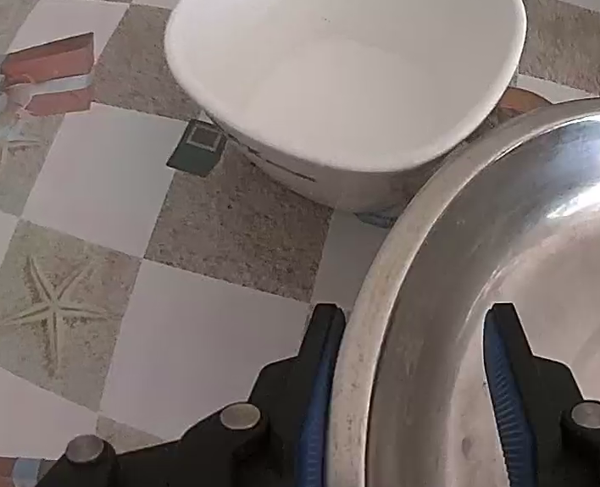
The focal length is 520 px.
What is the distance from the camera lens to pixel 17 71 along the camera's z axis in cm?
23.5

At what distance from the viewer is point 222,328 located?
0.18 m

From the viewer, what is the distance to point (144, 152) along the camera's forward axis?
21.2 centimetres

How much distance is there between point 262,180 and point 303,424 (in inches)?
5.15

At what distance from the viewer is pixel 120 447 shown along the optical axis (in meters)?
0.17

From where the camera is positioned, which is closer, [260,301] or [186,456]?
[186,456]

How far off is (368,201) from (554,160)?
0.06m

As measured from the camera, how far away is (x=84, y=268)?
0.20 meters

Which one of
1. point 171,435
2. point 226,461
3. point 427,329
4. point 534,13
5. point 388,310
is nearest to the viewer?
point 226,461

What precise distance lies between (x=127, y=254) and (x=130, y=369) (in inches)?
1.74

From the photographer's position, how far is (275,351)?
7.11 inches

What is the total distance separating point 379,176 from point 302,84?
0.317 ft

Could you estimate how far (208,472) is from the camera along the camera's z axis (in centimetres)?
7.3

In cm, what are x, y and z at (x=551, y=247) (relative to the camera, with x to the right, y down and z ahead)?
(8.1, 0.3, 15.6)

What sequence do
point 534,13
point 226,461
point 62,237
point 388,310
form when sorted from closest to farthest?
point 226,461
point 388,310
point 62,237
point 534,13

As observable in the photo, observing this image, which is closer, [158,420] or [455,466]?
[455,466]

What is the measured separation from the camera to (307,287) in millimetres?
188

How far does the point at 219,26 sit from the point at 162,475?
14.6 cm

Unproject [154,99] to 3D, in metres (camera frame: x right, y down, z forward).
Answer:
(-0.067, -0.062, 0.222)

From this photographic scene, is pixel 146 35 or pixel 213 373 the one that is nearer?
pixel 213 373

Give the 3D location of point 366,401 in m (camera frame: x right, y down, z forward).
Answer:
(0.012, 0.032, 0.102)

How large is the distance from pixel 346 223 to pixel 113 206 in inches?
3.75

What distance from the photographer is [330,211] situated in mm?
197
